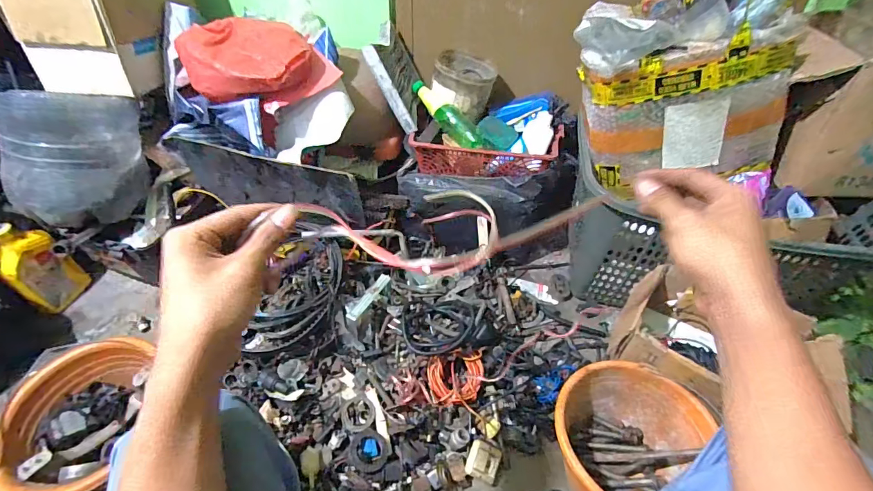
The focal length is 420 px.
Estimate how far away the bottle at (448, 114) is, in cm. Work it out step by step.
Edges: (414, 82), (479, 148)
Real span ≈ 21.8 cm
Span in the image = √((479 - 414)² + (148 - 82)²) = 93 px
Depth = focal length · real span / span in the image = 420 · 21.8 / 93 = 98.5 cm
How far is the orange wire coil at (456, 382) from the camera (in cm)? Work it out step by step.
Edges: (427, 378), (486, 378)
Real span ≈ 11.4 cm
Span in the image = 486 - 427 = 59 px
Depth = focal length · real span / span in the image = 420 · 11.4 / 59 = 81.2 cm
